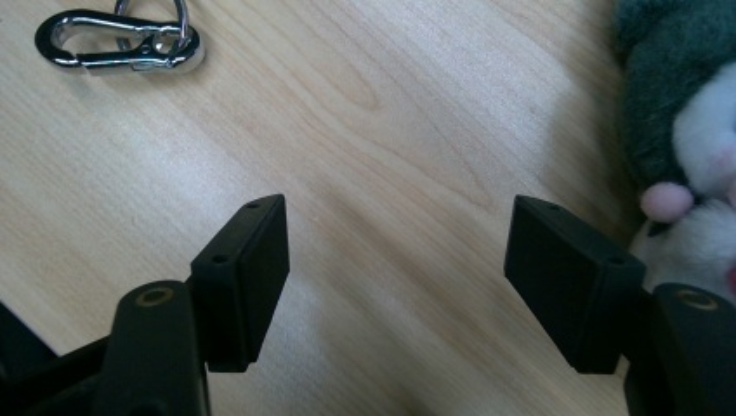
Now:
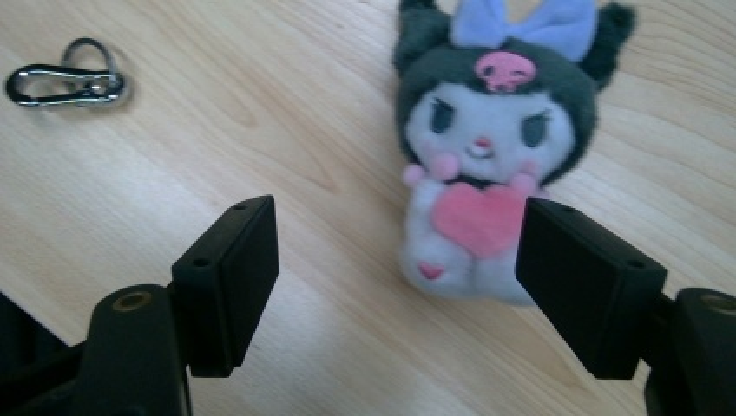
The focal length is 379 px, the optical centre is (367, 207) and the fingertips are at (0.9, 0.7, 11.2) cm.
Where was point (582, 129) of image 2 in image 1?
out of view
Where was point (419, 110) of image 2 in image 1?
[712, 93]
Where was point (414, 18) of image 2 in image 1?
out of view
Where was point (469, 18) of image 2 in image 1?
out of view
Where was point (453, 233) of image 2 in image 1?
out of view
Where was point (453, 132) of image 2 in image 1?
out of view
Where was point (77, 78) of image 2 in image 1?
[134, 32]
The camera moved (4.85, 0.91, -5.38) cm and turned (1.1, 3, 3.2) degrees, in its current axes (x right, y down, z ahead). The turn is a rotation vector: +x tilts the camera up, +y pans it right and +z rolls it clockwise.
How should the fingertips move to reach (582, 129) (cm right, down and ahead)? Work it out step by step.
In image 1: out of view, so can't triangulate
Depth ≈ 12.6 cm
Right of the camera = (x - centre x) · depth / focal length = (582 - 367) · 12.6 / 379 = 7.1 cm
Down from the camera = (y - centre y) · depth / focal length = (129 - 207) · 12.6 / 379 = -2.6 cm
From the fingertips = (right, down, depth) - fingertips = (7.1, -2.6, 12.6) - (0.9, 0.7, 11.2) = (6.2, -3.3, 1.4) cm
Would closing now pinch that exact spot? no
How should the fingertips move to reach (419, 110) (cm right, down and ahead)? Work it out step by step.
In image 1: (712, 93)
Lens distortion: small
Without the rotation = (712, 93) rotated by (-1.1, -3, -3.2) degrees = (669, 88)
Parallax in x = 669 - 419 = 250 px
Pixels from centre = 669 - 367 = 302 px
Depth = (focal length · move right - pixels from centre · move ahead) / parallax = (379 · 4.85 - 302 · (-5.38)) / 250 = (1838.15 - (-1624.76)) / 250 = 3462.91 / 250 = 13.9 cm
Right of the camera = (x - centre x) · depth / focal length = (419 - 367) · 13.9 / 379 = 1.9 cm
Down from the camera = (y - centre y) · depth / focal length = (110 - 207) · 13.9 / 379 = -3.6 cm
From the fingertips = (right, down, depth) - fingertips = (1.9, -3.6, 13.9) - (0.9, 0.7, 11.2) = (1.0, -4.3, 2.7) cm
Would closing now pinch that exact spot? no
